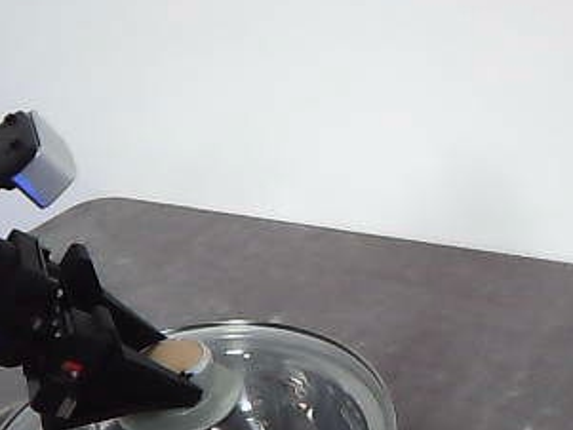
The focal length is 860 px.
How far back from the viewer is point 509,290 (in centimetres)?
82.3

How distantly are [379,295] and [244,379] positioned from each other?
33.7 cm

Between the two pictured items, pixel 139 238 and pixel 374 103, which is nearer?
pixel 374 103

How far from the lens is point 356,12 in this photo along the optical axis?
86.6cm

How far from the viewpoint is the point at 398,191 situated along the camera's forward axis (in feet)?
3.062

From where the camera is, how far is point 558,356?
0.717 metres

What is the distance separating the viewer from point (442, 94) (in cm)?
85.5

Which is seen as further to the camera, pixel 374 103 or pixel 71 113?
pixel 71 113

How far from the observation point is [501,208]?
0.874 metres

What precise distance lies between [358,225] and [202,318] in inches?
8.96

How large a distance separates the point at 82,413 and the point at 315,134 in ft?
1.842

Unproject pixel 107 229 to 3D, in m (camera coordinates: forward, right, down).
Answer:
(1.082, -0.221, 0.019)

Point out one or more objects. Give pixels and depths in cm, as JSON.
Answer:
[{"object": "lid", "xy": [284, 427], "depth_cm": 54.3}]

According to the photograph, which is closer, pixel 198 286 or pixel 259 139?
pixel 198 286

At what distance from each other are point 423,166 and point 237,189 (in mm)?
254

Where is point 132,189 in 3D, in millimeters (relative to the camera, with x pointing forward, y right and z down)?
(1145, -201, -32)

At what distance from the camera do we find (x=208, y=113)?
3.354 ft

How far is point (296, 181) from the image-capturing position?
1002mm
